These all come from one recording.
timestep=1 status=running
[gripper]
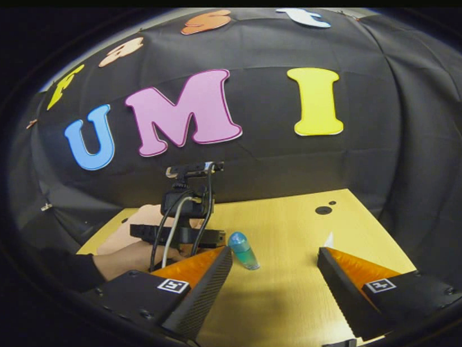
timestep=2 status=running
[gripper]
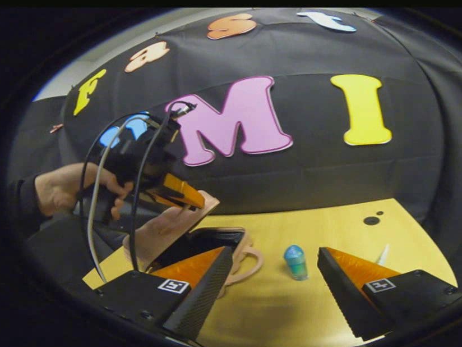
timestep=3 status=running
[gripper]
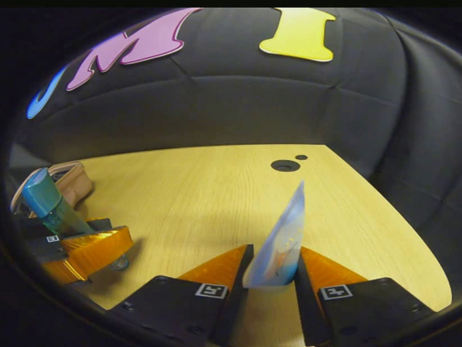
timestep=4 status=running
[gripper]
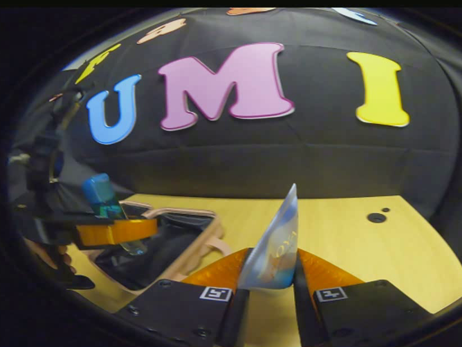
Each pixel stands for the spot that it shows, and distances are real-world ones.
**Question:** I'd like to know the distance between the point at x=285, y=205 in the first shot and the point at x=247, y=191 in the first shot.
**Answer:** 150 millimeters

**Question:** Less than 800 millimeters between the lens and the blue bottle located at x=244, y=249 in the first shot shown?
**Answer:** yes

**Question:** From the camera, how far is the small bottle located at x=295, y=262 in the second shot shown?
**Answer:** 291 millimeters

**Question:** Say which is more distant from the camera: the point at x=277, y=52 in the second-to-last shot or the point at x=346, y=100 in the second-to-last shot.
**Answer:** the point at x=346, y=100 in the second-to-last shot

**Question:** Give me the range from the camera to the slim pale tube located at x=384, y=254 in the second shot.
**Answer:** 276 millimeters

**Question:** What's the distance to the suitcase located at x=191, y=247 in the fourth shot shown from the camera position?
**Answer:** 304 millimeters

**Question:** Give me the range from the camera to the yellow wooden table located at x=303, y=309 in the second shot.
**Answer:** 238 millimeters

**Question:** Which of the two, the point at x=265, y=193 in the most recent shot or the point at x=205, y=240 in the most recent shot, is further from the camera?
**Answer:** the point at x=265, y=193 in the most recent shot

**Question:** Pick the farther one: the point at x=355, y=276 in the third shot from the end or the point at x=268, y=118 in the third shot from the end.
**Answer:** the point at x=268, y=118 in the third shot from the end

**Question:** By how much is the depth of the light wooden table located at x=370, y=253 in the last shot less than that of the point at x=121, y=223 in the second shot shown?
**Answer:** 565 millimeters

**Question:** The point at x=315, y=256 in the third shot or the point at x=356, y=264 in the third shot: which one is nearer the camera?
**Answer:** the point at x=315, y=256 in the third shot

